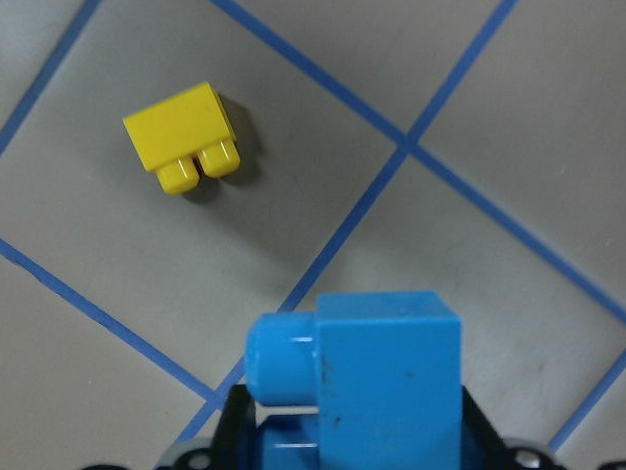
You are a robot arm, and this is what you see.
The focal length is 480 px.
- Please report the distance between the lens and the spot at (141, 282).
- Roughly 36.7 centimetres.
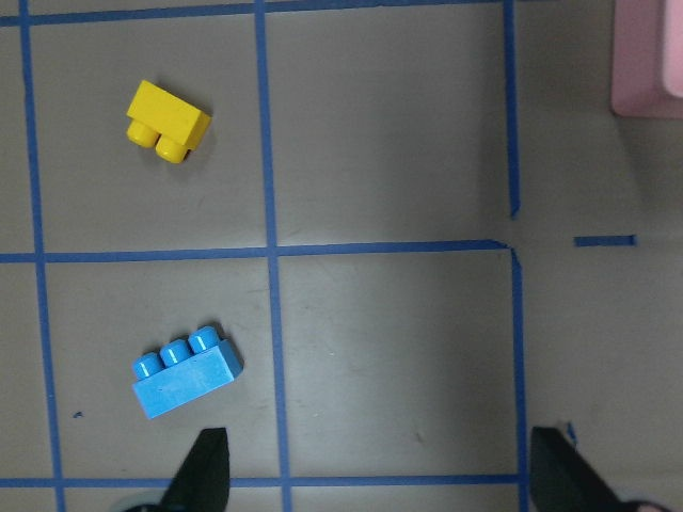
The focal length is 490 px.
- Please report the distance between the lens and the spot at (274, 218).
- Roughly 49.6 centimetres.
